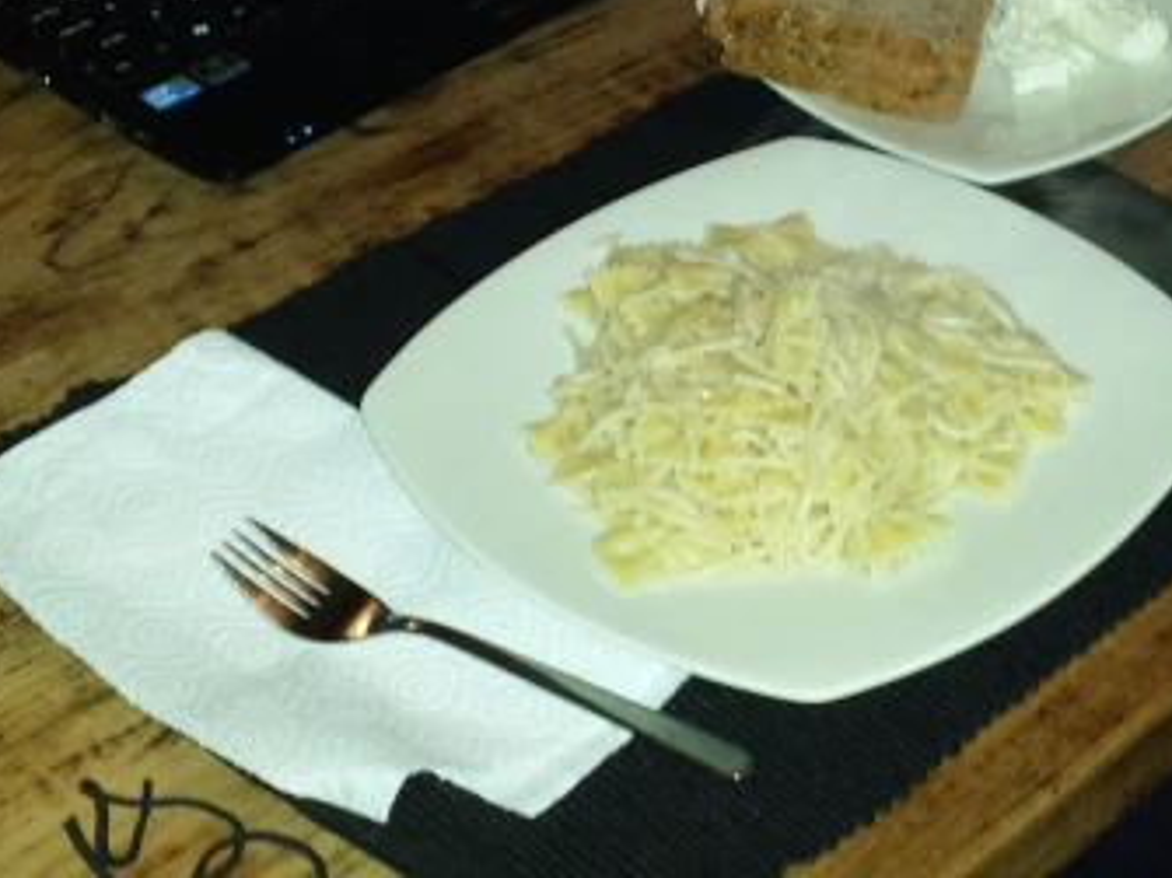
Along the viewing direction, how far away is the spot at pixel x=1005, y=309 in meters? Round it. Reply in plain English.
The camera sees the spot at pixel x=1005, y=309 at a depth of 1.4 m.
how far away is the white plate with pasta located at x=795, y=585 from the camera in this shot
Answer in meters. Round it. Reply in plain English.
The camera's distance to the white plate with pasta located at x=795, y=585 comes out to 1.3 m.
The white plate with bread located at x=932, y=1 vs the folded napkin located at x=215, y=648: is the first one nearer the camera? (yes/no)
No
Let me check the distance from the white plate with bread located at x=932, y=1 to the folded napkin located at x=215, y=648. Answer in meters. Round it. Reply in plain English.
As the crow flies, the white plate with bread located at x=932, y=1 to the folded napkin located at x=215, y=648 is 0.4 m.
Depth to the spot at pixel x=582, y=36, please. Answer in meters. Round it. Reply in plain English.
Looking through the camera, the spot at pixel x=582, y=36 is about 1.6 m away.
